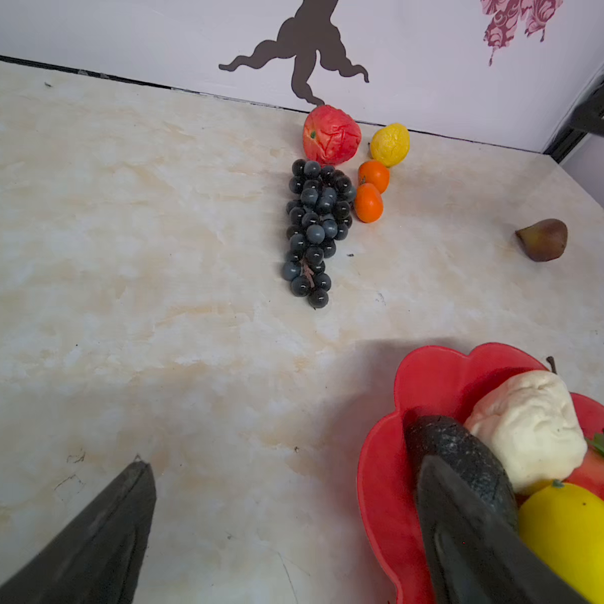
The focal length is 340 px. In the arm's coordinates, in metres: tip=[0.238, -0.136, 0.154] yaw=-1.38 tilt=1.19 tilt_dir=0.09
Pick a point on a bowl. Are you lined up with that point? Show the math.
Bowl: at (379, 471)
Spot straight below the gripper: (224, 542)
Gap right in the picture ~ 0.089 m
Gap up in the picture ~ 0.033 m
Picture right, in the arm's axes = (cos(yaw), sin(yaw)) = (cos(-1.38), sin(-1.38)) = (0.190, -0.982)
Picture up, in the arm's axes = (-sin(yaw), cos(yaw)) = (0.982, 0.190)
Move = gap right * picture right + gap up * picture up = 0.089 * (0.190, -0.982) + 0.033 * (0.982, 0.190) = (0.049, -0.081) m
New position = tip + move = (0.238, -0.136) + (0.049, -0.081) = (0.287, -0.217) m
Length of the move = sqrt(0.049**2 + (-0.081)**2) = 0.095 m
Lined up (within 0.02 m)? 0.095 >= 0.02, so no
